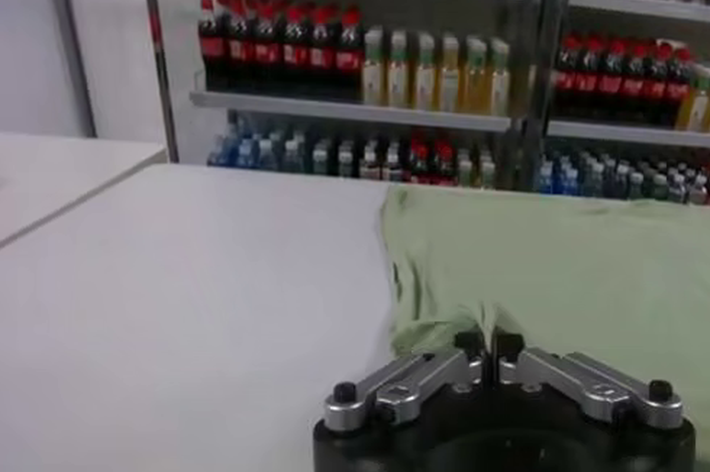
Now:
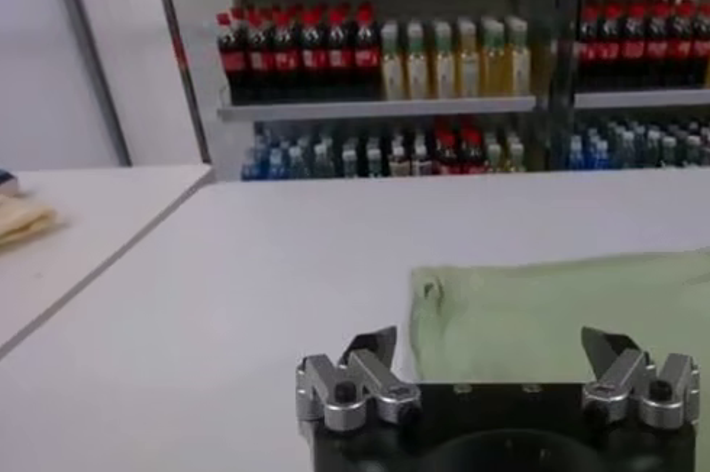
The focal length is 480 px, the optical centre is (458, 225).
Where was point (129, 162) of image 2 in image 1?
[92, 136]
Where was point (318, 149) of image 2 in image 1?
[289, 145]
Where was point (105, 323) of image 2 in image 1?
[3, 291]
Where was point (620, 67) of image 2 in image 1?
[596, 100]
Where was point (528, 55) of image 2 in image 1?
[507, 77]
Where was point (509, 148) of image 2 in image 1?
[480, 166]
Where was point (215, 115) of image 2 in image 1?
[187, 98]
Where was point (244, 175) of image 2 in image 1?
[209, 162]
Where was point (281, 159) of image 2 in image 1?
[251, 151]
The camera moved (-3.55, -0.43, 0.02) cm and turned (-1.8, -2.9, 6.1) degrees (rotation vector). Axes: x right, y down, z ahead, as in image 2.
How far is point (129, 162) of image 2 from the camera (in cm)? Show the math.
In image 1: (92, 136)
Lens distortion: small
With the camera's turn undone = (92, 136) rotated by (1.8, 2.9, -6.1) degrees = (120, 161)
Shift in x = 120 - 129 = -9 px, too small to triangulate
Estimated depth ≈ 209.4 cm
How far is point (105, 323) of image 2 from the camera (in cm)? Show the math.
In image 1: (3, 291)
Lens distortion: small
With the camera's turn undone = (3, 291) rotated by (1.8, 2.9, -6.1) degrees = (57, 317)
Shift in x = 57 - 105 = -48 px
Pixels from centre = 57 - 458 = -401 px
Depth = (focal length · move right - pixels from centre · move ahead) / shift = (480 · (-3.55) - (-401) · 0.02) / (-48) = (-1704 - (-8.02)) / (-48) = -1695.98 / (-48) = 35.3 cm
